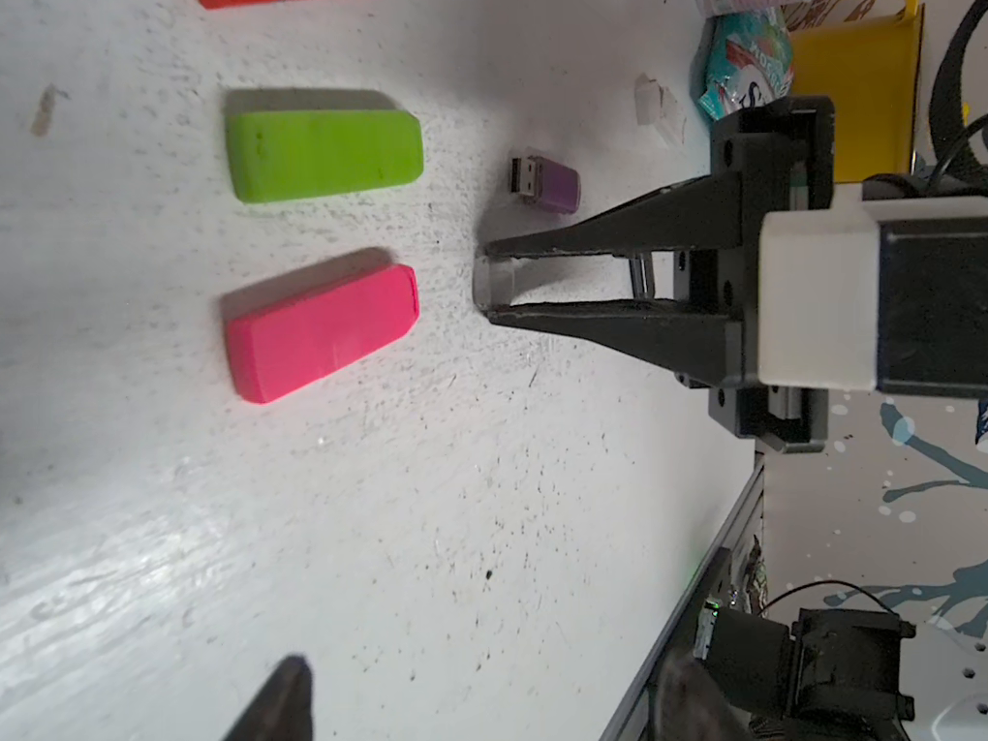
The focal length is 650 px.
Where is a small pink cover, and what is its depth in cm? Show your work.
Pixel: (316, 332)
Endpoints: (311, 291), (339, 368)
Span in the image = √((339 − 311)² + (368 − 291)²) = 82 px
Actual span ≈ 1.9 cm
Depth = focal length × actual span ÷ span in the image = 650 × 1.9 ÷ 82 = 15.1 cm
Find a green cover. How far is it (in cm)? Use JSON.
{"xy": [296, 154], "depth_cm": 14.3}
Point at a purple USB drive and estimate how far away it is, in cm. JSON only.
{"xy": [541, 178], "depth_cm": 24.2}
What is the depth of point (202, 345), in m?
0.137
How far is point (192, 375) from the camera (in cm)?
13.5
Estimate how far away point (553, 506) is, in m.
0.287
